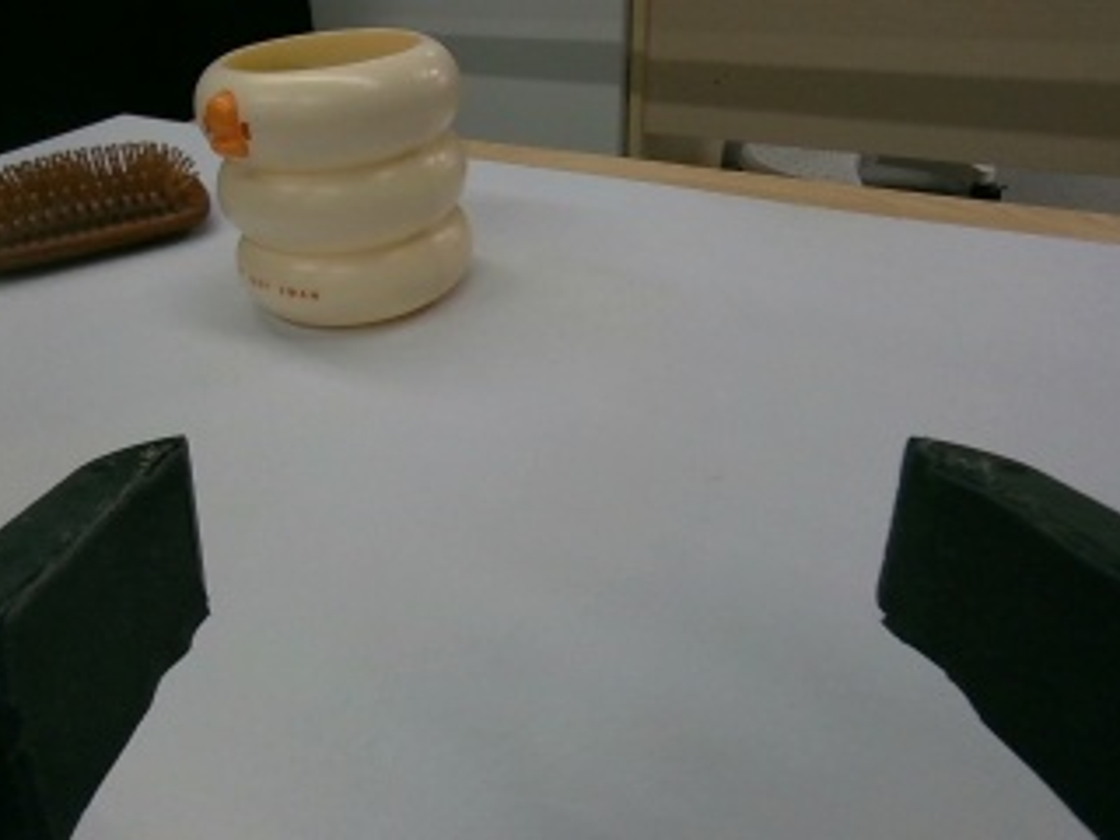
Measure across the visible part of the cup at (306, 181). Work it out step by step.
Real span ≈ 9.8 cm
Endpoints: (219, 191), (466, 165)
Span in the image = sqrt((466 - 219)^2 + (191 - 165)^2) = 248 px
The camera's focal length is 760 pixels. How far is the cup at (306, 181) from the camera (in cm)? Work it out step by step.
Distance = focal length * real span / span in the image = 760 * 9.8 / 248 = 30.0 cm
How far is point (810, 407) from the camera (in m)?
0.25
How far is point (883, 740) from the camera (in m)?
0.16
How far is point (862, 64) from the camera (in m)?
1.22
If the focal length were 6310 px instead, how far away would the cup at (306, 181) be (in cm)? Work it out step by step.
Distance = focal length * real span / span in the image = 6310 * 9.8 / 248 = 249.3 cm
